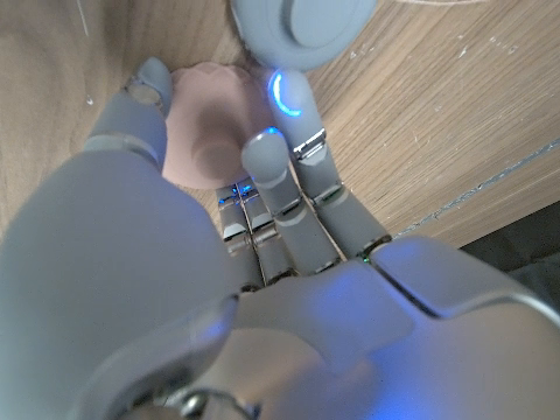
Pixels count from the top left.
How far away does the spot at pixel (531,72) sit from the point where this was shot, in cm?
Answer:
20.0 centimeters
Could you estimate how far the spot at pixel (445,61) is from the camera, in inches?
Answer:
6.6 inches
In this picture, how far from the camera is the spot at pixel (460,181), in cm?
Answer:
30.9 centimeters
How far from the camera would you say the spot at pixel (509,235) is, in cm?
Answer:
52.2 centimeters
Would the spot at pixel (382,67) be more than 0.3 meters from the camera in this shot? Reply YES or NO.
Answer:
NO
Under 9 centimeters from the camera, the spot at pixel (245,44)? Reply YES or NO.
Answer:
NO
